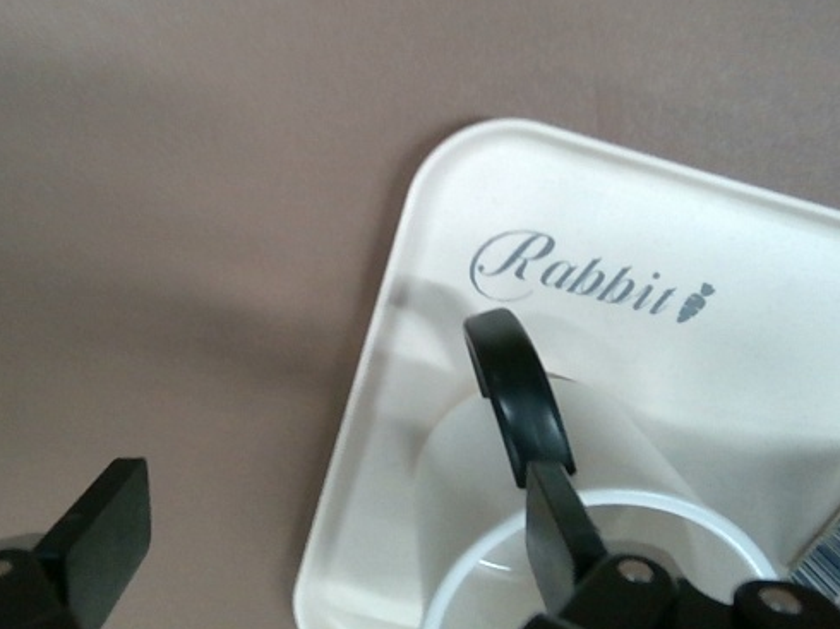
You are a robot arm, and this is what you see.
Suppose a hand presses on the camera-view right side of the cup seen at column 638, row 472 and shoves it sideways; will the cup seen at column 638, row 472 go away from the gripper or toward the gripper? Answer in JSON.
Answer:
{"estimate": "toward the gripper"}
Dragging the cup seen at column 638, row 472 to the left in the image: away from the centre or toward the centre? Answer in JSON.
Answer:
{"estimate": "toward the centre"}
